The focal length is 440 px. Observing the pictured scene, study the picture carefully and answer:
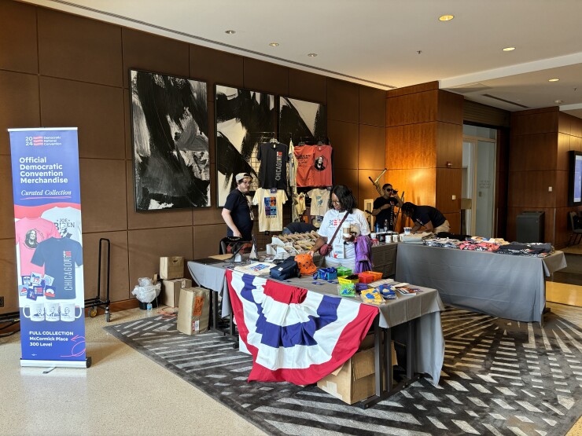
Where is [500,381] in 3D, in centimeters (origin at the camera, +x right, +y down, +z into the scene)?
(167, 131, 355)

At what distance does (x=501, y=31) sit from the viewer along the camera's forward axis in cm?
561

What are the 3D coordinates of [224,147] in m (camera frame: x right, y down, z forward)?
(-0.96, -1.03, 6.44)

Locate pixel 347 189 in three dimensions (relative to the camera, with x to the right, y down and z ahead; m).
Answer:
(0.51, -0.26, 4.03)

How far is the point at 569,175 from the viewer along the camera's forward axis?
11.4 meters

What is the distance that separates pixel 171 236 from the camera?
237 inches

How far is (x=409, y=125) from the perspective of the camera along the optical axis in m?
8.73

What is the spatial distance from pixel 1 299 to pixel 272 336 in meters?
3.22

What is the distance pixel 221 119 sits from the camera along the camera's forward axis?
639cm

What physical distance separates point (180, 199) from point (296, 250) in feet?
6.51

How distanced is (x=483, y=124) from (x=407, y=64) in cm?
411

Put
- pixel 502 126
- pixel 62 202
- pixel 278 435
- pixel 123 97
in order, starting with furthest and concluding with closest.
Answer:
1. pixel 502 126
2. pixel 123 97
3. pixel 62 202
4. pixel 278 435

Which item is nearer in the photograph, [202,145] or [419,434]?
[419,434]

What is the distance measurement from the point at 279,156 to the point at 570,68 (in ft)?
15.7

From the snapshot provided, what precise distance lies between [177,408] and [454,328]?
10.3 feet

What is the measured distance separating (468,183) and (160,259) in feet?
25.2

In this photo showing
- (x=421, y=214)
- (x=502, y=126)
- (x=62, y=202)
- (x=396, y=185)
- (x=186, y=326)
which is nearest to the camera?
(x=62, y=202)

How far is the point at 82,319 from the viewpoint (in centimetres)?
385

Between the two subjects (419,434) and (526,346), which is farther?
(526,346)

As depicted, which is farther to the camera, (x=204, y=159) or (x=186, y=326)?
(x=204, y=159)

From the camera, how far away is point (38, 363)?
386 centimetres

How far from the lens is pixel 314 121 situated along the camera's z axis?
25.1ft

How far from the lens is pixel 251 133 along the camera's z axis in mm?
6750
